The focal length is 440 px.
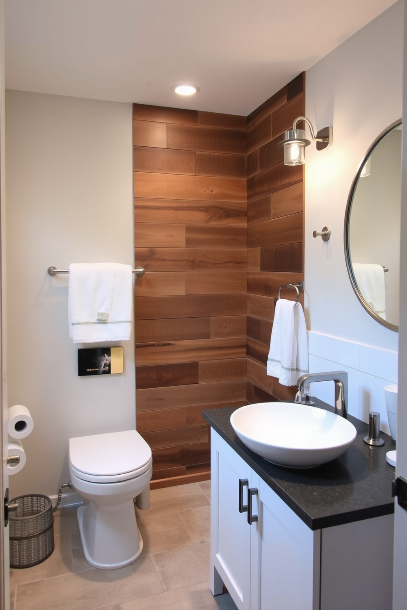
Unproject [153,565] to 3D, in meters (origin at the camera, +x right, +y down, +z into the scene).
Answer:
(-0.23, 1.21, 2.04)

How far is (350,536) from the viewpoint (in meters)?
1.15

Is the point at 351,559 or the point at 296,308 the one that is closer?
the point at 351,559

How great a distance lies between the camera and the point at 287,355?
84.5 inches

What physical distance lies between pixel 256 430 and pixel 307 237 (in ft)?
3.29

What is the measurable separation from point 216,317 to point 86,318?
32.7 inches

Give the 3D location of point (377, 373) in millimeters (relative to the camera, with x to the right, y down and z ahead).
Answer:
(671, 265, 1692)

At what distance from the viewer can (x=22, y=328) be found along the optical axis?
95.0 inches

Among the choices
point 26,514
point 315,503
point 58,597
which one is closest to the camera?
point 315,503

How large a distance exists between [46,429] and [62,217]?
1202 mm

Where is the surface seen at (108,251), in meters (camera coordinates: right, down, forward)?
(-0.55, -0.31, 2.56)

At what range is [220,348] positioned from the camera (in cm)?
280

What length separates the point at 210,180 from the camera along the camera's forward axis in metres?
2.72

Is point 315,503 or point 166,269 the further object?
point 166,269

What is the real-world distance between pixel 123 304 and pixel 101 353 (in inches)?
13.9

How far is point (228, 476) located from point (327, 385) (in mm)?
650

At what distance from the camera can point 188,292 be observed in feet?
8.90

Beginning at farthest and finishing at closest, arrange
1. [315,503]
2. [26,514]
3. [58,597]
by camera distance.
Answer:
[26,514]
[58,597]
[315,503]

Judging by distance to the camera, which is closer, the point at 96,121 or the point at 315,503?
the point at 315,503

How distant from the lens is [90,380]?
8.43 feet

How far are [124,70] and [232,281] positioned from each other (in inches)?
52.3

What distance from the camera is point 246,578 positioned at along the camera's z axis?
58.9 inches

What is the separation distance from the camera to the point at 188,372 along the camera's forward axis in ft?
8.98
